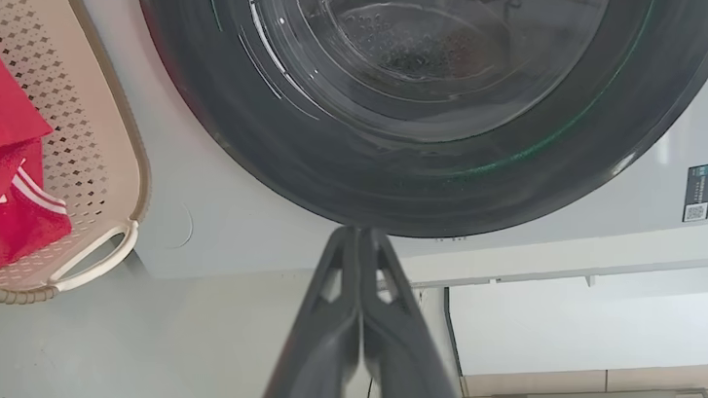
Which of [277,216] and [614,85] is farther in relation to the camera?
[277,216]

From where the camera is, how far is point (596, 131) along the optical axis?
0.409 metres

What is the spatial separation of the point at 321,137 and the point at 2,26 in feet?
0.998

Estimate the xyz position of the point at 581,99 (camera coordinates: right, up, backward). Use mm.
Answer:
(197, 86, -409)

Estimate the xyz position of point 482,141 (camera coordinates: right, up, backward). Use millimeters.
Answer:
(119, 53, -441)

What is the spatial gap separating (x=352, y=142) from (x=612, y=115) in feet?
0.746

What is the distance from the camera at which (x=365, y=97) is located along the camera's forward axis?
0.461 m

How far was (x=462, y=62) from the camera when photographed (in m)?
0.439

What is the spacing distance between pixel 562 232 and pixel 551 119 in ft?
0.454

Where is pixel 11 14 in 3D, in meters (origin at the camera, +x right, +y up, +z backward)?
(-0.306, 0.165, -0.411)

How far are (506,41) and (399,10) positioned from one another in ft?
0.330

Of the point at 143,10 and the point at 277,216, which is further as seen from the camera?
the point at 277,216

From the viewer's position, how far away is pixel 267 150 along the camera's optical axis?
1.495ft

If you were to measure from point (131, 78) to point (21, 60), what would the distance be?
9.6cm

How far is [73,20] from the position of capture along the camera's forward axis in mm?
423

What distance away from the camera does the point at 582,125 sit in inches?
16.23

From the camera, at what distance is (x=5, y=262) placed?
428 mm

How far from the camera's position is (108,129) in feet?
1.517

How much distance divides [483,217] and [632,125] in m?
0.145

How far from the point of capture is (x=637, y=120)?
39.5 cm
